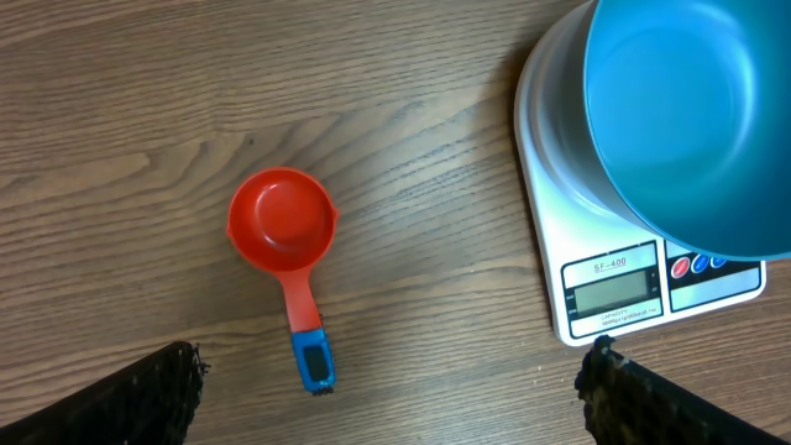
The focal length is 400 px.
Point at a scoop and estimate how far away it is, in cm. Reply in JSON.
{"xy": [281, 211], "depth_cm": 26.3}
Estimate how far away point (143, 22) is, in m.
0.258
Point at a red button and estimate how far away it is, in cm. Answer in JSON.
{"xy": [680, 270], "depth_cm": 27.0}
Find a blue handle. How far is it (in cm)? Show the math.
Pixel: (312, 344)
Edges: (298, 365), (331, 357)
Apparent size = √((331 - 298)² + (365 - 357)²) = 34 px
Real size ≈ 2.2 cm
Distance = focal length × real size / apparent size = 400 × 2.2 / 34 = 25.9 cm
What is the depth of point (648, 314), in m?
0.274
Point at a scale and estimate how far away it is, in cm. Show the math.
Pixel: (630, 283)
Edges: (518, 88), (674, 319)
Apparent size = √((674 - 518)² + (319 - 88)²) = 279 px
Real size ≈ 19.3 cm
Distance = focal length × real size / apparent size = 400 × 19.3 / 279 = 27.7 cm
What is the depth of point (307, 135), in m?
0.268
